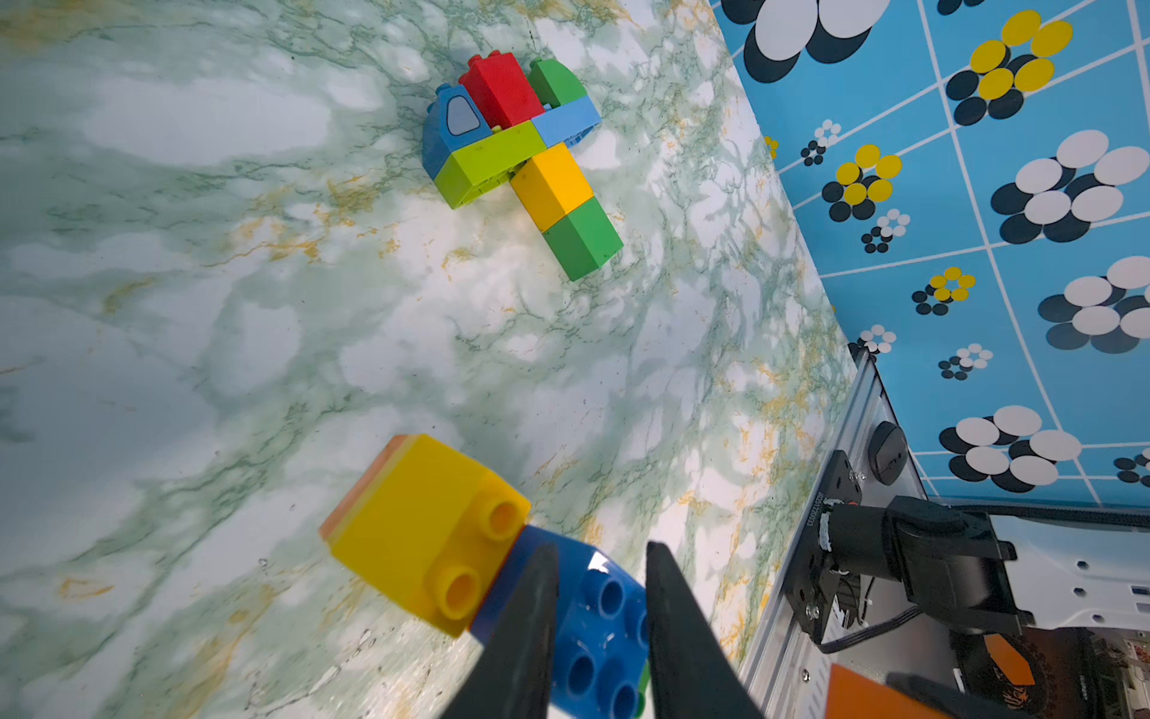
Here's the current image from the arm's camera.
How far is the blue brick at pixel (449, 115) away from the yellow brick at pixel (553, 188)? About 6.8 cm
Width of the yellow brick at pixel (553, 188) please. About 4.3 cm
The blue brick at pixel (449, 115) is how far from the camera? About 21.8 cm
What distance separates the yellow brick at pixel (553, 188) from the camera? About 25.4 cm
